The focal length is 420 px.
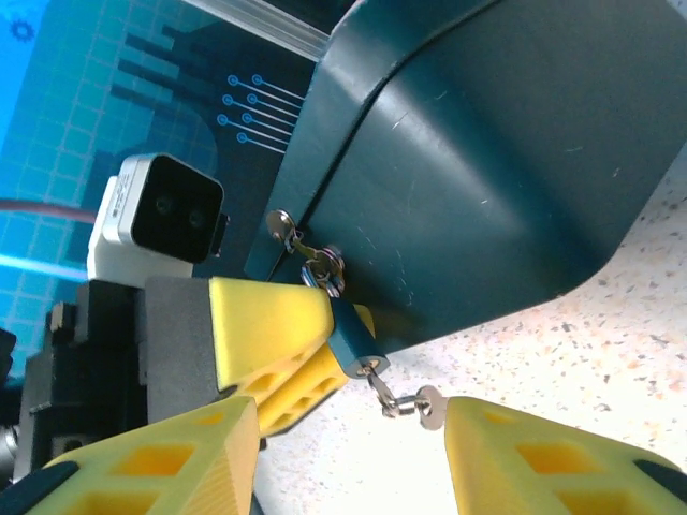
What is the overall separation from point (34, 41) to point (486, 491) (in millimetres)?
810

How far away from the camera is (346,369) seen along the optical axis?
0.125 metres

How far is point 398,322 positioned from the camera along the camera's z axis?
14.4 centimetres

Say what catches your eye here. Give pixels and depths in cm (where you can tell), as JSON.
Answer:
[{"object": "key", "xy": [432, 408]}, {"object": "tiny blue padlock", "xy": [351, 336], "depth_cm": 12.9}]

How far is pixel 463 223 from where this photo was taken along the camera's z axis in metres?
0.097

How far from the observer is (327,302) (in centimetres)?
13.3

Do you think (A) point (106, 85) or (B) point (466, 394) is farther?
(A) point (106, 85)

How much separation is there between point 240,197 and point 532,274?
27.36 inches

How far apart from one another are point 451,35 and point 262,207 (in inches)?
27.10

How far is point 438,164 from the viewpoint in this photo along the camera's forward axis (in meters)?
0.092

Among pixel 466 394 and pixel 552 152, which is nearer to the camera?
pixel 552 152

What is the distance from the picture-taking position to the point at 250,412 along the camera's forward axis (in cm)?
8.8

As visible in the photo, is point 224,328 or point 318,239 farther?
point 318,239

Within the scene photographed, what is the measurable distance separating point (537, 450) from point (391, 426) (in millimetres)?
244

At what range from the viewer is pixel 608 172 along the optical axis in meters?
0.094

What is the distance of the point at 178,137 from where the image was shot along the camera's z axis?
2.282ft

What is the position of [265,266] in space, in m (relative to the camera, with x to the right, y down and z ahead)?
(-0.036, 0.002, 0.193)

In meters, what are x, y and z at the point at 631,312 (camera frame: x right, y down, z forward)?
(0.119, 0.021, 0.173)
